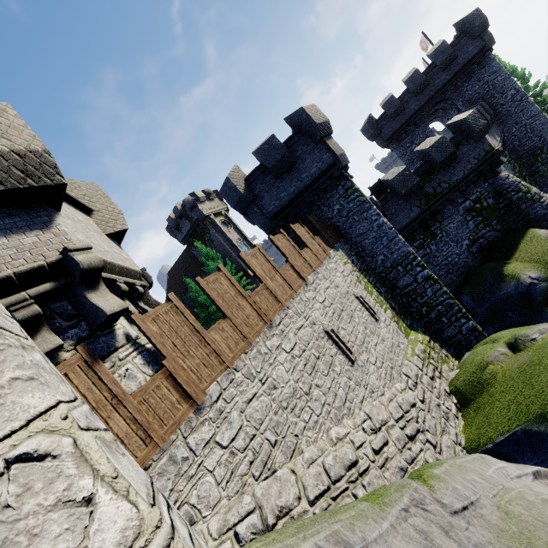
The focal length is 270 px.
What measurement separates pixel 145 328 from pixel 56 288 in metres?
1.65

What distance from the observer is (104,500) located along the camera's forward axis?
41.3 inches

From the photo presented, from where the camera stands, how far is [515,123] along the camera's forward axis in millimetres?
23922

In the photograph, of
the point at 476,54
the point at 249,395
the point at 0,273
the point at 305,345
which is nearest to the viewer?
the point at 0,273

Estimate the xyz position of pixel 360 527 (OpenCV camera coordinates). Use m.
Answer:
(1.08, 3.19, 3.44)

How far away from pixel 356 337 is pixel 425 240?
13163mm

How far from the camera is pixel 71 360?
450 centimetres

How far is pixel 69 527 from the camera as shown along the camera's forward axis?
0.93 m

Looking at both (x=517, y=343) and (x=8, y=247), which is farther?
(x=517, y=343)

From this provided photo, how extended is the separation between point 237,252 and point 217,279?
1301 inches

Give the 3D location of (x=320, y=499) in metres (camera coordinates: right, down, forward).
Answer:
(0.95, 4.61, 5.60)

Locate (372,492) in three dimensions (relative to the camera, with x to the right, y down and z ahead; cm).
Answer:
(153, 339, 425)

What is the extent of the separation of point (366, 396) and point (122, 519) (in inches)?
356

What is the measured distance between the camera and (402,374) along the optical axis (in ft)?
35.9

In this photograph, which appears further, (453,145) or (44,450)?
(453,145)

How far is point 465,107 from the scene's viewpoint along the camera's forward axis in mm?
24828

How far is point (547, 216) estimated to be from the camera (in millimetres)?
17828

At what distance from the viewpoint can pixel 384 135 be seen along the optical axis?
28125 millimetres

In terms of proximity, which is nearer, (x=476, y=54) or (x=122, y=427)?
(x=122, y=427)

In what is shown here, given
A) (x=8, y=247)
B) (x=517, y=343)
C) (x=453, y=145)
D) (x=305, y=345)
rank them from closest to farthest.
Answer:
(x=8, y=247)
(x=305, y=345)
(x=517, y=343)
(x=453, y=145)

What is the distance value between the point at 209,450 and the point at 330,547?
8.86 feet

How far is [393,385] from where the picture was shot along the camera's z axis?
10.2 meters

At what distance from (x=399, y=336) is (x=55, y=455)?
1368 cm
